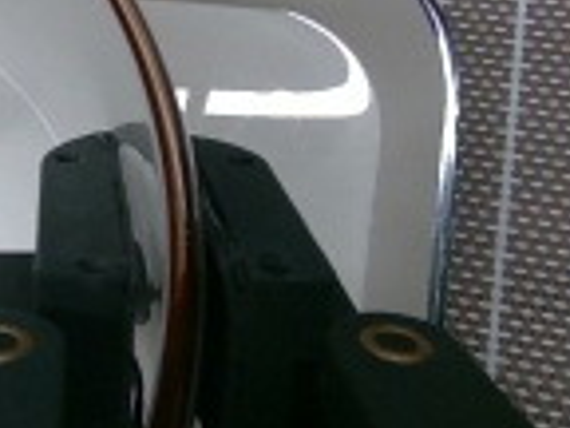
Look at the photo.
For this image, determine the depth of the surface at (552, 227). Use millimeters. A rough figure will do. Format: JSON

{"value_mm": 142}

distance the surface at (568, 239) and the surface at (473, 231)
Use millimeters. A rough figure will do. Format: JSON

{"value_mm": 13}

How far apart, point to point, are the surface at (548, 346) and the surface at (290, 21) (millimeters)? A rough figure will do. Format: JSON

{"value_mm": 63}

